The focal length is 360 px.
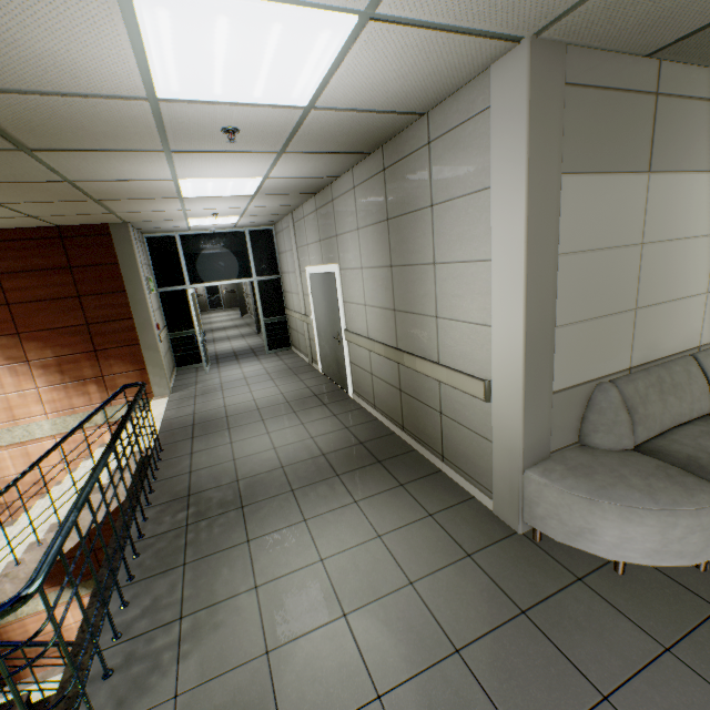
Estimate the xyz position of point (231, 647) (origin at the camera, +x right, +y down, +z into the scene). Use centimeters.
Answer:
(-76, 179, 218)

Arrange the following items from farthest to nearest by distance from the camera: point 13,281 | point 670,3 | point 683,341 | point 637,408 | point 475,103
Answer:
point 13,281
point 683,341
point 637,408
point 475,103
point 670,3

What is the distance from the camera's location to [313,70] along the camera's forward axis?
6.75ft

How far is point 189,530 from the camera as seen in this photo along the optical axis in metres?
3.23

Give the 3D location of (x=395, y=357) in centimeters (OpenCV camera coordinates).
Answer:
(47, 3, 414)

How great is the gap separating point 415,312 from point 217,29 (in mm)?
2598

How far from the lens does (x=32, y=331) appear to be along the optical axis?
6148 mm

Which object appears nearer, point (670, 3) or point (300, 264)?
point (670, 3)

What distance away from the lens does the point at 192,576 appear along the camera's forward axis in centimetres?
273

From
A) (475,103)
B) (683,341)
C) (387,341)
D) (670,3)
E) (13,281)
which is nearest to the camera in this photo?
(670,3)

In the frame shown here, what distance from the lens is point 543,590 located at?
232 cm

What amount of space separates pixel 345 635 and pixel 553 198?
302cm

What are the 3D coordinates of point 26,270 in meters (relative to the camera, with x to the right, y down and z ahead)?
(-5.52, -1.42, 5.96)

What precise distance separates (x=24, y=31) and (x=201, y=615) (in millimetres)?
3291

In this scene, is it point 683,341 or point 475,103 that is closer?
point 475,103

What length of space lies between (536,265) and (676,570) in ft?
7.33

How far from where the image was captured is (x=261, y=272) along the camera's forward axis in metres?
9.30

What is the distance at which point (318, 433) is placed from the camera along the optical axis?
4832mm

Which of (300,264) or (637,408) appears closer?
(637,408)

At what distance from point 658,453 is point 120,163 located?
509cm

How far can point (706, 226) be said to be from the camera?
9.82 ft

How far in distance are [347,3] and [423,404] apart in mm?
3199

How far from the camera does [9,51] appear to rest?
1631 mm
